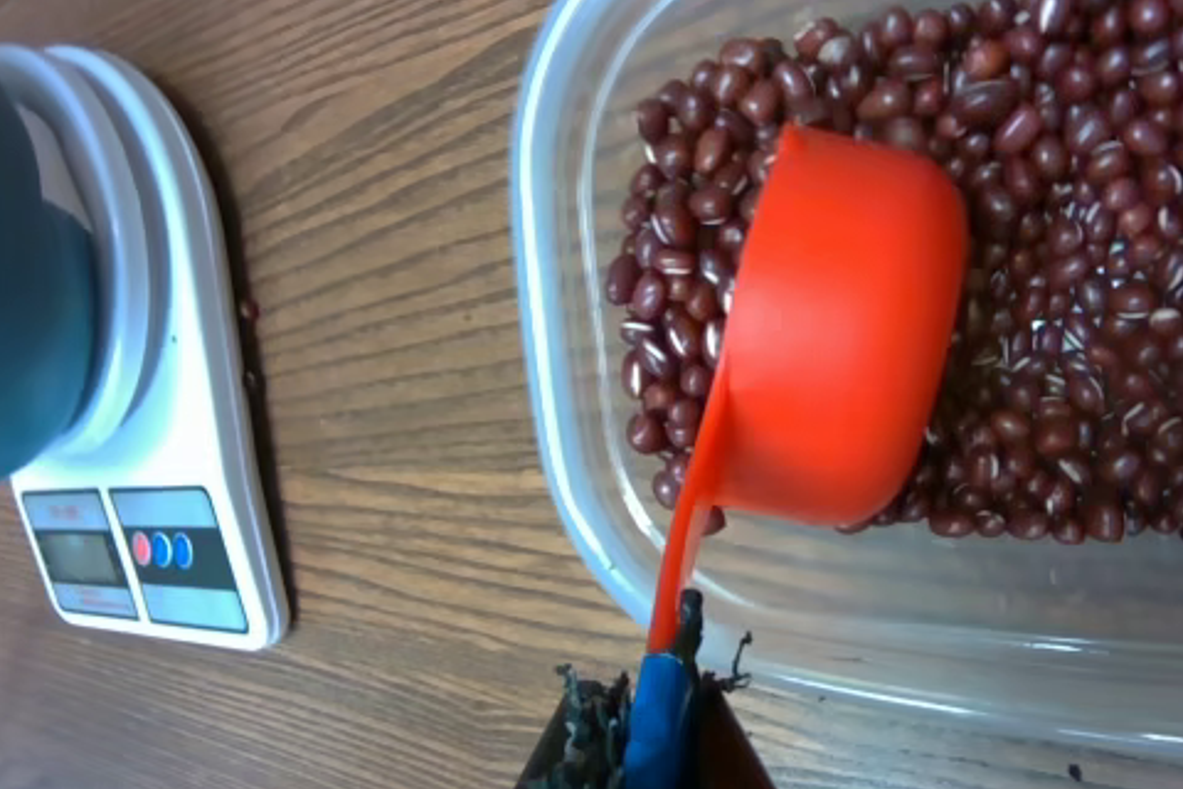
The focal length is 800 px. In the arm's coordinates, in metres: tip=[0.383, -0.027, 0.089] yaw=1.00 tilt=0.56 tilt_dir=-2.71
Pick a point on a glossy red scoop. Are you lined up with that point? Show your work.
Glossy red scoop: pixel (853, 260)
Where the gripper would land: (875, 537)
Offset right in the image ≈ 0.012 m (measured in the arm's xy plane; from this camera angle, the point appears left of the landing spot)
Offset up in the image ≈ 0.055 m
Image right, in the arm's axes = (cos(yaw), sin(yaw)) = (cos(1.00), sin(1.00)) = (0.540, 0.841)
Image up, in the arm's axes = (-sin(yaw), cos(yaw)) = (-0.841, 0.540)
Move = offset right × image right + offset up × image up = 0.012 × (0.540, 0.841) + 0.055 × (-0.841, 0.540) = (-0.040, 0.040) m
Goal = tip + move = (0.383, -0.027) + (-0.040, 0.040) = (0.343, 0.013) m
Distance to move = √((-0.040)² + 0.040²) = 0.057 m
Lined up (within 0.02 m)? 0.057 ≥ 0.02, so no
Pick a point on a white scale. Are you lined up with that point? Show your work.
White scale: pixel (141, 496)
Where the gripper would land: (875, 537)
Offset right in the image ≈ -0.264 m
Offset up in the image ≈ -0.018 m (measured in the arm's xy plane; from this camera angle, the point appears above the landing spot)
Image right, in the arm's axes = (cos(yaw), sin(yaw)) = (cos(1.00), sin(1.00)) = (0.540, 0.841)
Image up, in the arm's axes = (-sin(yaw), cos(yaw)) = (-0.841, 0.540)
Move = offset right × image right + offset up × image up = -0.264 × (0.540, 0.841) + (-0.018) × (-0.841, 0.540) = (-0.127, -0.232) m
Goal = tip + move = (0.383, -0.027) + (-0.127, -0.232) = (0.256, -0.259) m
Distance to move = √((-0.127)² + (-0.232)²) = 0.264 m
Lined up (within 0.02 m)? 0.264 ≥ 0.02, so no
